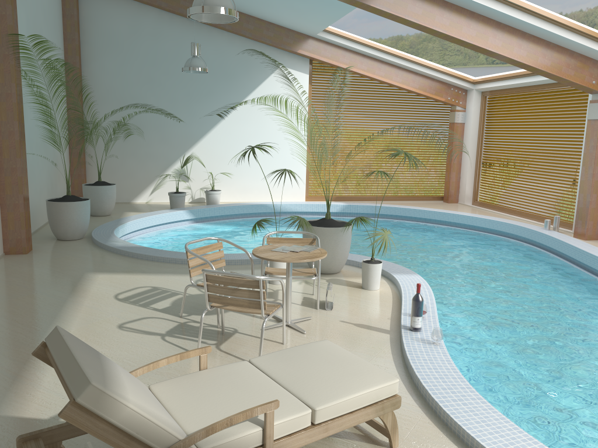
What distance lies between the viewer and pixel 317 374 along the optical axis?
299cm

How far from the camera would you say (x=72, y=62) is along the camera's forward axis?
1157cm

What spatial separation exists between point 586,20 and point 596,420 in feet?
53.3

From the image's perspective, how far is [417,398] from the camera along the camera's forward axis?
3.64m

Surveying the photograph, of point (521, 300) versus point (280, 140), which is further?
point (280, 140)

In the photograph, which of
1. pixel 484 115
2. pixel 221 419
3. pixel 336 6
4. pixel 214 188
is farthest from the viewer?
pixel 484 115

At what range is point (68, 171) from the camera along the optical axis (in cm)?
1174

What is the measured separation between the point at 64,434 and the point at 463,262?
23.8 ft

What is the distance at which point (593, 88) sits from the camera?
9.02 meters

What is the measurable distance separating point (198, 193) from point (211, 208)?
140 cm

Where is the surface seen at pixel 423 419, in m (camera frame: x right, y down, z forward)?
(0.81, 1.27, 3.37)

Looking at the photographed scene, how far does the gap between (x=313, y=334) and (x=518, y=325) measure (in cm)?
258

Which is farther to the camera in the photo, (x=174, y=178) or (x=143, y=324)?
(x=174, y=178)

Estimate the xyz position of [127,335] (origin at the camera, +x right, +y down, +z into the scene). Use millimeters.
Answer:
(-1525, 990, 4607)

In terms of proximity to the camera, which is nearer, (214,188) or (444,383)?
(444,383)

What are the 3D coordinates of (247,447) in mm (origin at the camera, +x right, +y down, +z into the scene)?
(-242, 1049, 2426)

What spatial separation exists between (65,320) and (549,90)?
10.9m

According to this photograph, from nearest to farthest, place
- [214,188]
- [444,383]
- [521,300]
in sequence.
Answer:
[444,383] < [521,300] < [214,188]

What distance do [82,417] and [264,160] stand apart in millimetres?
11528

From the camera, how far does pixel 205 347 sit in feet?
9.96

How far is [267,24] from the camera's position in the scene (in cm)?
1238

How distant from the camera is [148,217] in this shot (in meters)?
10.4

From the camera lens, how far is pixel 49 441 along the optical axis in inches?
102
